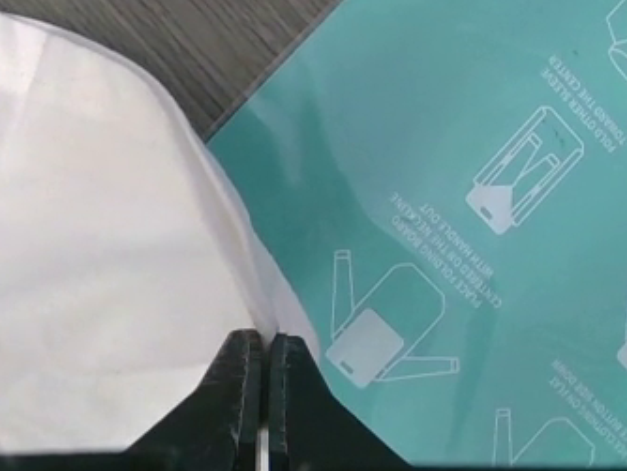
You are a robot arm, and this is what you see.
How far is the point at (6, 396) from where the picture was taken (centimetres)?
It's 22cm away.
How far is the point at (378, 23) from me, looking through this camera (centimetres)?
The point at (378, 23) sits about 24cm away.
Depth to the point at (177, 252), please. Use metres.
Close to 0.22m.
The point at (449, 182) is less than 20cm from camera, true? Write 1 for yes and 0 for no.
0
